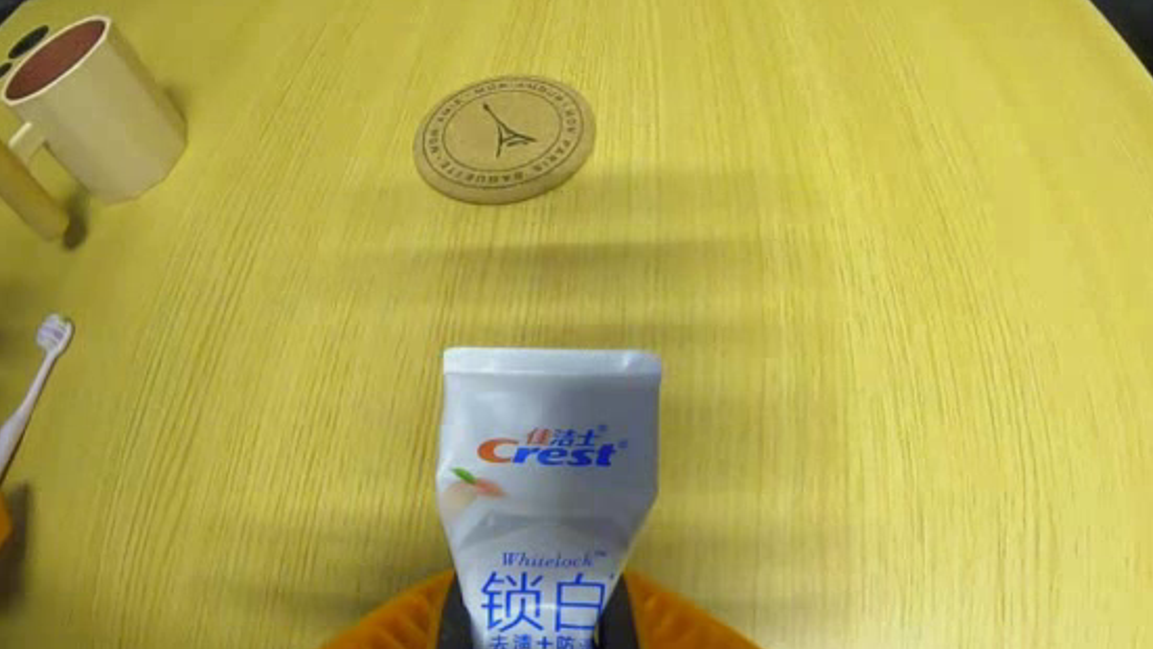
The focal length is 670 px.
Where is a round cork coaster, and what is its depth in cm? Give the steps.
Pixel: (503, 141)
Endpoints: (417, 140), (591, 140)
Apparent size = 591 - 417 = 174 px
Actual size ≈ 9.3 cm
Depth = focal length * actual size / apparent size = 670 * 9.3 / 174 = 35.8 cm
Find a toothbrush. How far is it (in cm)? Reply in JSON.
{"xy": [57, 323], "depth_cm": 31.2}
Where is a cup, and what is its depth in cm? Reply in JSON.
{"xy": [84, 99], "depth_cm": 29.0}
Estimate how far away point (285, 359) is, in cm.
28.9
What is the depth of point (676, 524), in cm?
22.7
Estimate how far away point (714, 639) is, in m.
0.109
